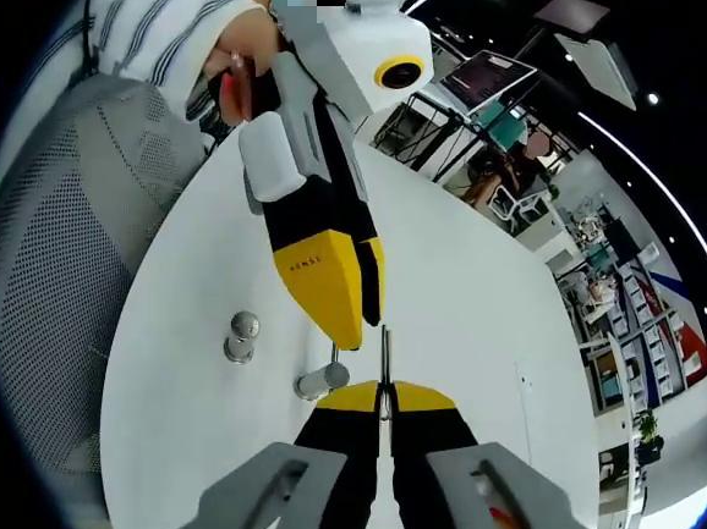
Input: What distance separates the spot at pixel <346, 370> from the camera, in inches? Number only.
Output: 6.6
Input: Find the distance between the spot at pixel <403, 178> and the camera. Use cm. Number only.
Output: 53.0
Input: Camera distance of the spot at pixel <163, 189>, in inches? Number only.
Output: 9.2
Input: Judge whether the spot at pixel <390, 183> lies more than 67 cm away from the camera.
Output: nope
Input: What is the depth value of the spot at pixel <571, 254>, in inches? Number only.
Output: 107.9
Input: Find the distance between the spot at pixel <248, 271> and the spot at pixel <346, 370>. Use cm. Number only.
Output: 14.1
